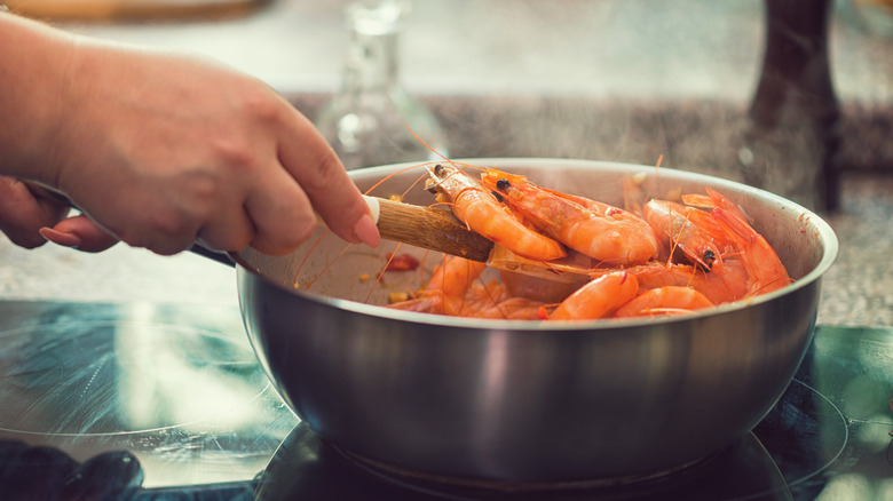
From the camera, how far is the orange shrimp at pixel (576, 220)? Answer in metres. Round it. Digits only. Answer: 0.62
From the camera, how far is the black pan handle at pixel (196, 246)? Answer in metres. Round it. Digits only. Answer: 0.54
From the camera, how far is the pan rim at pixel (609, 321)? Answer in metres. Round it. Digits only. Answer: 0.46
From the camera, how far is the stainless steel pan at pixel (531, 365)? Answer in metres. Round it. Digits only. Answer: 0.46
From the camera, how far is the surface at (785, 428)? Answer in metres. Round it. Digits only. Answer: 0.56
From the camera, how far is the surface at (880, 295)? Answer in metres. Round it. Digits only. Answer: 0.77
